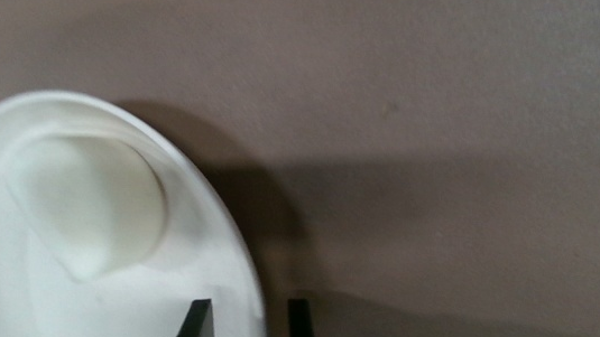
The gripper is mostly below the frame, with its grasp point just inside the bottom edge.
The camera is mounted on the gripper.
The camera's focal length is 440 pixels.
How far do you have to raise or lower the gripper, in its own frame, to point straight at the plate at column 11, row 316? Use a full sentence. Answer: The up/down offset of the plate at column 11, row 316 from the tool axis, in the gripper frame, is 1.1in down.
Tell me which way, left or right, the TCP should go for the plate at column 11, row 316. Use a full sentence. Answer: The plate at column 11, row 316 lies to the gripper's left.
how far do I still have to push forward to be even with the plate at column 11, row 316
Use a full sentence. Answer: To be level with the plate at column 11, row 316, the gripper must still advance 2.5in.
